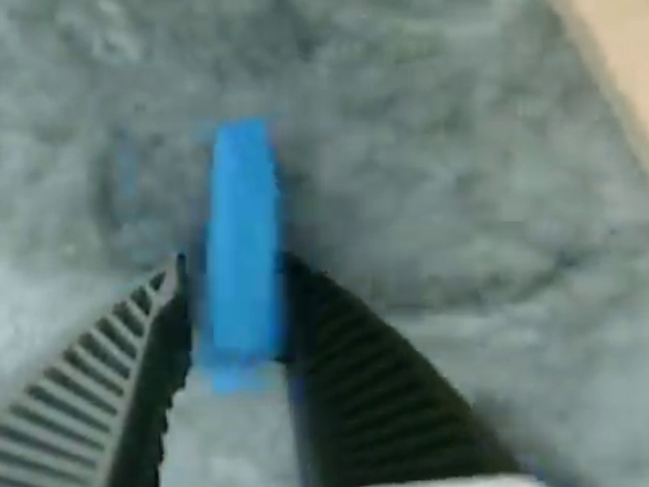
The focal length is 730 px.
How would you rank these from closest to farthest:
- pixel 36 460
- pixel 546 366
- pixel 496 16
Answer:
pixel 36 460, pixel 496 16, pixel 546 366

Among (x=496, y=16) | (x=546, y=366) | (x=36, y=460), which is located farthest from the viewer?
(x=546, y=366)

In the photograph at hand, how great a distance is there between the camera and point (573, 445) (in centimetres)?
14.0

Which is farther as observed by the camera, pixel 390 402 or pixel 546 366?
pixel 546 366

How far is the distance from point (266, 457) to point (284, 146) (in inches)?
2.30

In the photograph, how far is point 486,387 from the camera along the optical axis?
133 mm

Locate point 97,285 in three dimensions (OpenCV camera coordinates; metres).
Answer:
(-0.037, 0.007, 0.118)

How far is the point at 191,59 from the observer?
0.105 m

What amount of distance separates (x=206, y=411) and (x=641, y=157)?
82 millimetres

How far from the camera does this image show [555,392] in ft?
0.442

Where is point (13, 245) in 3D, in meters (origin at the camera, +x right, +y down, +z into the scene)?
(-0.050, 0.000, 0.114)

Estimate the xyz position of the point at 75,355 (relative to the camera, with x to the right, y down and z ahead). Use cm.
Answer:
(-3.5, 1.6, 10.3)

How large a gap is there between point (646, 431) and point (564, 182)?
0.052 m

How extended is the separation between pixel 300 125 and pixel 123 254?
0.035 metres

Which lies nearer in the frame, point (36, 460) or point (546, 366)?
point (36, 460)

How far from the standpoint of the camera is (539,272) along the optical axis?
0.124m

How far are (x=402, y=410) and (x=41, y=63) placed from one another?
0.070 m

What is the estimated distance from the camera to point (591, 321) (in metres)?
0.129

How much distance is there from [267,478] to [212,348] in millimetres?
38

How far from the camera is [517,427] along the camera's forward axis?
0.451 ft

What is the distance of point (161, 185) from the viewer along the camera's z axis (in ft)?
0.367

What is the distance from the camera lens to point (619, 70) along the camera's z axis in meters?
0.102

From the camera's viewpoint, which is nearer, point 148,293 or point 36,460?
point 36,460
